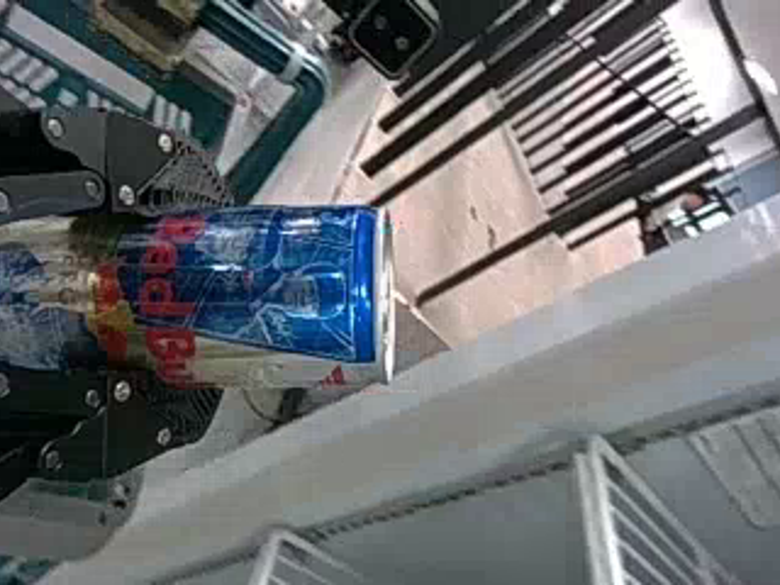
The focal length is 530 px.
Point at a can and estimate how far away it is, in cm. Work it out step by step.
Pixel: (227, 298)
Endpoints: (175, 218), (175, 383)
Span in pixels = 383 − 218 = 165 px
Physical span ≈ 4.6 cm
Depth = focal length × physical span / span in pixels = 530 × 4.6 / 165 = 14.8 cm
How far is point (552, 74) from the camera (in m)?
1.030
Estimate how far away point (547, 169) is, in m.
3.642
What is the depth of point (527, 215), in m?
2.714
